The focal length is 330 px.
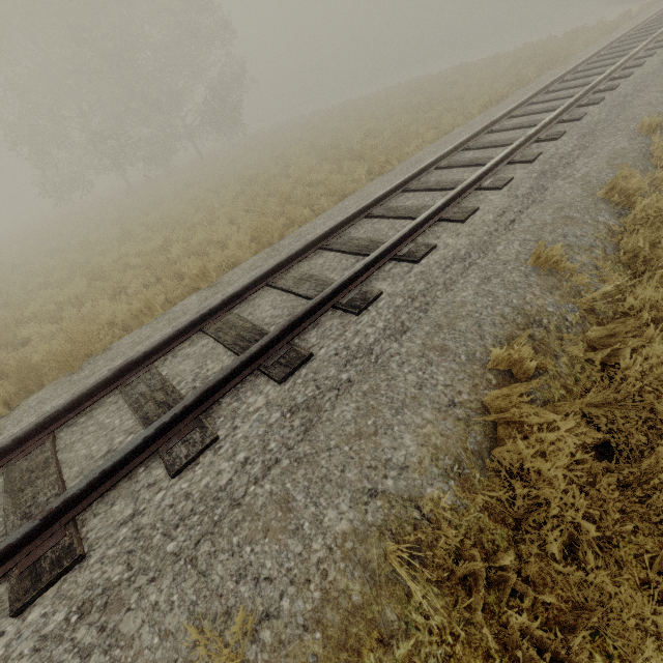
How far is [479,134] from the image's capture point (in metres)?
8.25

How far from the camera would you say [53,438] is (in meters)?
3.72

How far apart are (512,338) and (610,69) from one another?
10.8 m

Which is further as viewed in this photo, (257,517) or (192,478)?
(192,478)

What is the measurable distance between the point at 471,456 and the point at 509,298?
6.17 feet

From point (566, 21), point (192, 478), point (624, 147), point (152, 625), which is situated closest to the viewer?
point (152, 625)

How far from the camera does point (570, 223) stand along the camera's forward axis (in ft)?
14.5

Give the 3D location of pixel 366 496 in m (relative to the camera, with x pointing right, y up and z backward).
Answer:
(0.25, -1.21, -2.42)

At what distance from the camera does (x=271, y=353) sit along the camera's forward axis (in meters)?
3.70

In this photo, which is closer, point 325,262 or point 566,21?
point 325,262

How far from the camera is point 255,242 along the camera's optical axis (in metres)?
8.59

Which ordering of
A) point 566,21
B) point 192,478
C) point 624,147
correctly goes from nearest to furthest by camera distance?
point 192,478 < point 624,147 < point 566,21

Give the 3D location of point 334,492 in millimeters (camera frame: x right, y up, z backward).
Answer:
(19, -1212, -2494)

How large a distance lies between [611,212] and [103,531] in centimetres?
673

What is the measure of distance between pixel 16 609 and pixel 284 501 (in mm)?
1932

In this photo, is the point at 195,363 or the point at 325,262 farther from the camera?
the point at 325,262

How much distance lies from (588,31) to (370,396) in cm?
2982

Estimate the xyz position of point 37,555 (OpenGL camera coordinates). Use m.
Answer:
(-2.27, -1.73, -2.56)

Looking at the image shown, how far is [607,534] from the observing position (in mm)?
1936

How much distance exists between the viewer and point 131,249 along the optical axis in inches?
413
